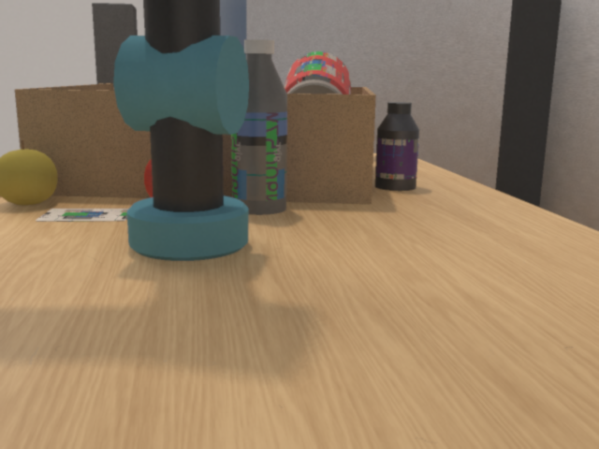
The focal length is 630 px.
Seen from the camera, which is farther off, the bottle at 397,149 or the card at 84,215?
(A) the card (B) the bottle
(B)
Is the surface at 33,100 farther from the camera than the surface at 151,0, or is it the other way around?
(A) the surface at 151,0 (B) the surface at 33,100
(B)
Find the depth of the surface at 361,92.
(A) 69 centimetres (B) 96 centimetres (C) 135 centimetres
(B)
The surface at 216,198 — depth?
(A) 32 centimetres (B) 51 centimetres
(B)
